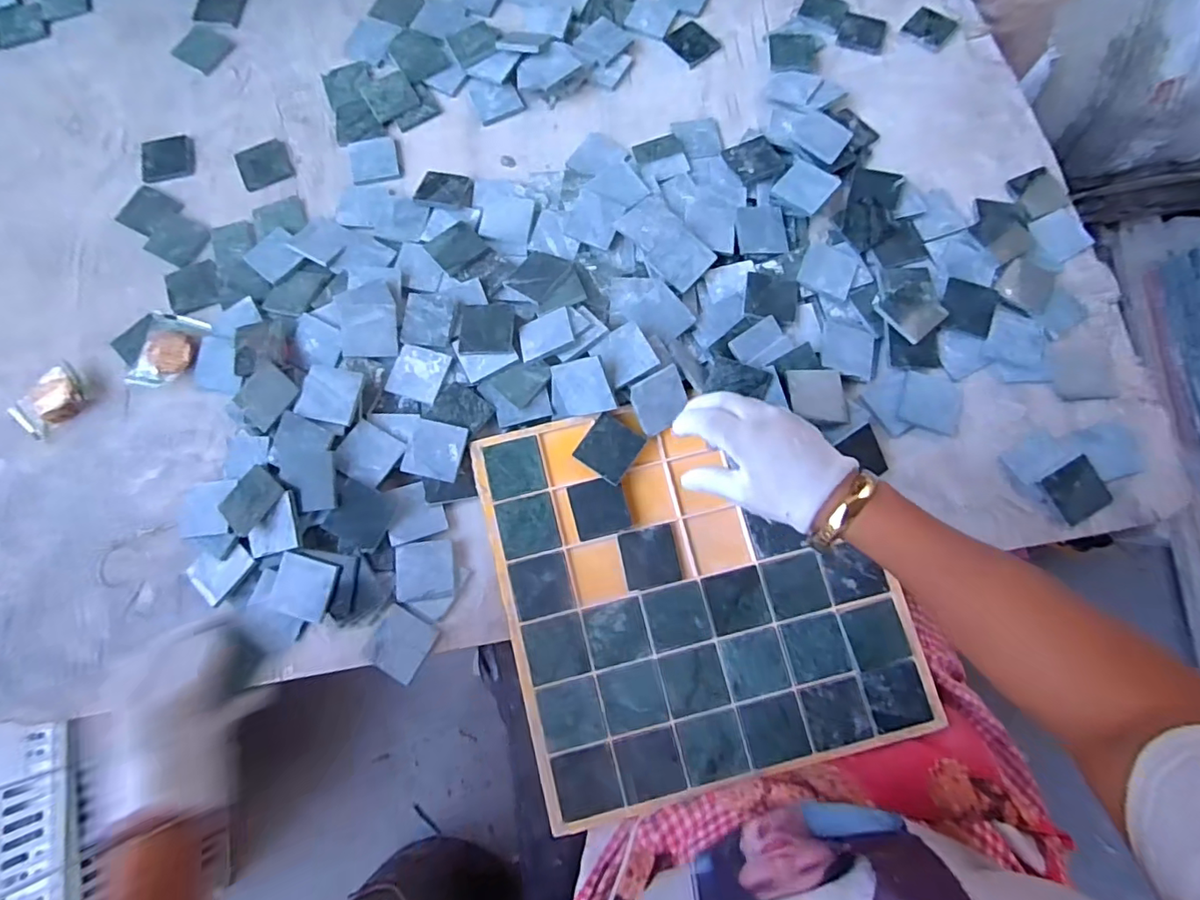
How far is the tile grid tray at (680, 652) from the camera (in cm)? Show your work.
Edge pixels: (521, 687), (902, 592)
True size ≈ 33.4 cm
Size in pixels = √((902 - 521)² + (687 - 592)²) = 393 px
Focal length ≈ 550 px
Depth = focal length · true size / size in pixels = 550 · 33.4 / 393 = 46.7 cm
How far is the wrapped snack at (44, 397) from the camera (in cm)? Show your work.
Edge pixels: (24, 430), (79, 376)
True size ≈ 7.5 cm
Size in pixels = √((79 - 24)² + (430 - 376)²) = 77 px
Depth = focal length · true size / size in pixels = 550 · 7.5 / 77 = 53.6 cm
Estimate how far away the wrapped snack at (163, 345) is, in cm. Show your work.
Edge pixels: (184, 315), (154, 387)
True size ≈ 7.6 cm
Size in pixels = √((184 - 154)² + (387 - 315)²) = 78 px
Depth = focal length · true size / size in pixels = 550 · 7.6 / 78 = 53.6 cm
